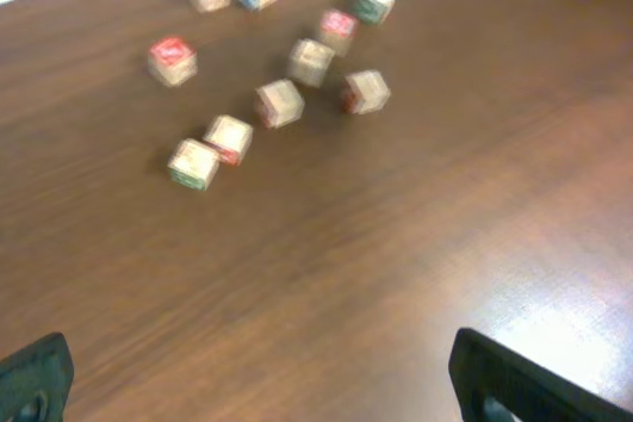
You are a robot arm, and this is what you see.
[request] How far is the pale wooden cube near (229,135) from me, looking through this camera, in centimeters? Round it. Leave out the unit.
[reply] 36
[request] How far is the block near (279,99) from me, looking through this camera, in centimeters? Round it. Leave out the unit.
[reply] 38
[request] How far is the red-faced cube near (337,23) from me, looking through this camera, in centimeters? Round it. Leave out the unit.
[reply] 42
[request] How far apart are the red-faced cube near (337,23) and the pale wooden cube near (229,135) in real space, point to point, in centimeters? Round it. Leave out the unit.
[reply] 19
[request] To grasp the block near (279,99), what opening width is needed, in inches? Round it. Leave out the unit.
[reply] 2
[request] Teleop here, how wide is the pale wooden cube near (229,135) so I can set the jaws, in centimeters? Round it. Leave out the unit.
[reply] 4
